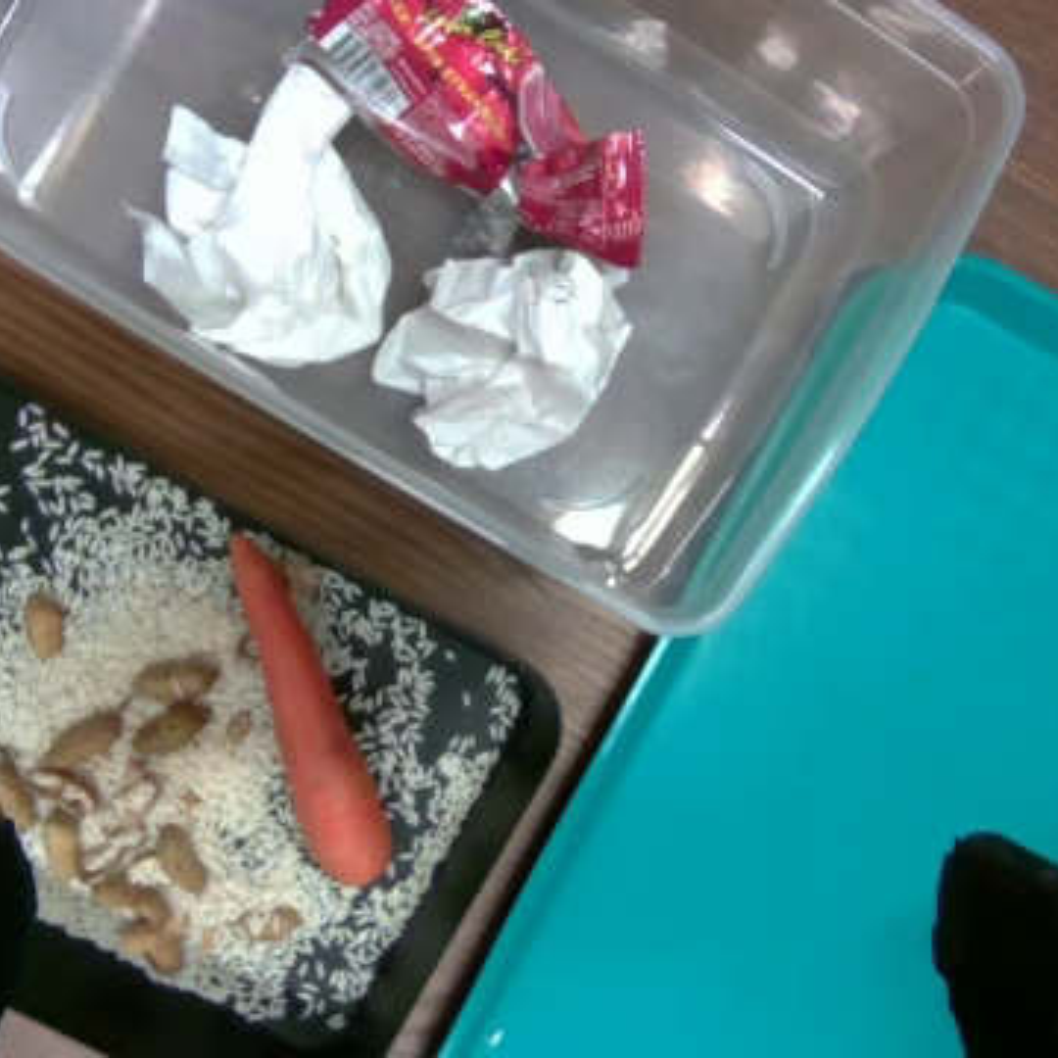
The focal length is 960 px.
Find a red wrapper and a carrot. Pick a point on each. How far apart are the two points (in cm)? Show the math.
Red wrapper: at (430, 60), depth ~ 31.7 cm
Carrot: at (339, 797), depth ~ 32.8 cm
Gap in the image plane ~ 25.1 cm
Depth gap = 32.8 - 31.7 = 1.1 cm
Straight-line distance = sqrt(gap in the image plane**2 + depth gap**2) = sqrt(25.1**2 + 1.1**2) = 25.1 cm
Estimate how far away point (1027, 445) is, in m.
0.364
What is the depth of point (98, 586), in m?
0.347
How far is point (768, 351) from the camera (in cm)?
35.7
